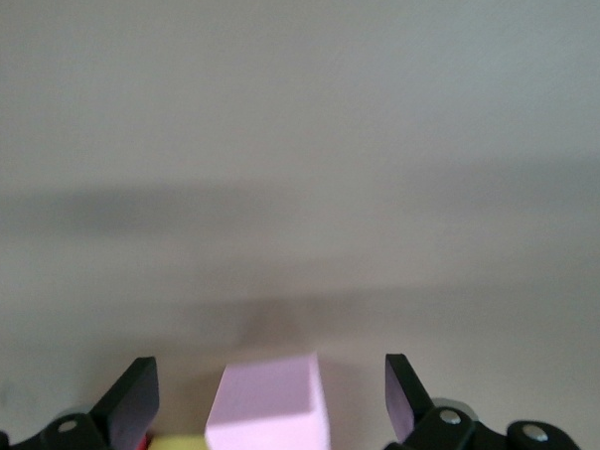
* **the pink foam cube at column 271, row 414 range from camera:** 19.9 cm.
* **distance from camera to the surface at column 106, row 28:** 21.3 cm.
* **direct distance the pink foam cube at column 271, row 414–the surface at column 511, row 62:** 23.2 cm.
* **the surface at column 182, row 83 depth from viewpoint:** 22.0 cm.
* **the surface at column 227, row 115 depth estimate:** 22.3 cm.
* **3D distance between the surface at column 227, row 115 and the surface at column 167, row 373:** 17.8 cm.
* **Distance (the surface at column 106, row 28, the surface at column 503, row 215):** 25.6 cm.
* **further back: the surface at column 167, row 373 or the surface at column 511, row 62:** The surface at column 167, row 373.
